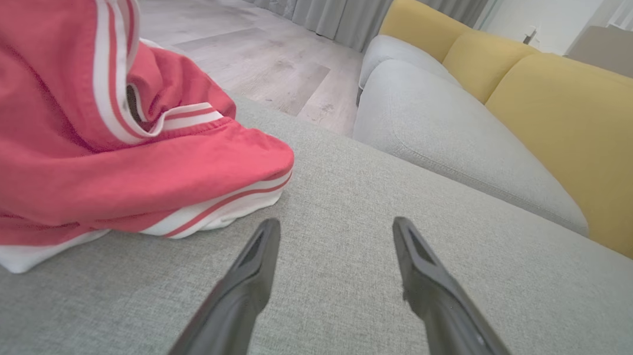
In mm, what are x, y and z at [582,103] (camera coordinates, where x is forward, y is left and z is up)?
(866, -848, 239)

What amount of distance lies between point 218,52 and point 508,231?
5.592 ft

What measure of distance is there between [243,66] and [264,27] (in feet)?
3.848

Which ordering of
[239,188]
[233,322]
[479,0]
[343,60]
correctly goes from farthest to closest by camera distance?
[479,0] > [343,60] > [239,188] > [233,322]

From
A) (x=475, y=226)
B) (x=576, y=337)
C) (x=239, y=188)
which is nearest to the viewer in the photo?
(x=239, y=188)

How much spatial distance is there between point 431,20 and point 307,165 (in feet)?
8.689

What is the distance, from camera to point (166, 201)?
0.518ft

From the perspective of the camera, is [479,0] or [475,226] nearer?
[475,226]

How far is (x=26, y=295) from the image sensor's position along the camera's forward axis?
13.3cm

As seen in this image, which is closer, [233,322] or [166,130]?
[233,322]

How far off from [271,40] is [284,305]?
2436mm

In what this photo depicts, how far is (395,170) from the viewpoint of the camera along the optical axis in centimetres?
37.2

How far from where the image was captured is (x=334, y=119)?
1482mm

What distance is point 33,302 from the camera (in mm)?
132

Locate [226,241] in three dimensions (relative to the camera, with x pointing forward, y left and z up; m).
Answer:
(0.191, 0.059, -0.042)

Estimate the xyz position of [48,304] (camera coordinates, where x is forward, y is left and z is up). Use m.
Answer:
(0.133, 0.127, -0.060)

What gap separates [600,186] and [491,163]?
1.159ft

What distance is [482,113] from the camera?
1.034 metres

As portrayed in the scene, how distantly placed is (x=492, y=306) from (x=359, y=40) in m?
3.591

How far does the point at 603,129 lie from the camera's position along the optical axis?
0.748 m

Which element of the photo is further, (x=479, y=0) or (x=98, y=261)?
(x=479, y=0)

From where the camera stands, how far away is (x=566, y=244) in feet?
1.200

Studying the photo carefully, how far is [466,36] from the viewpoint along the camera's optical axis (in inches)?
86.60
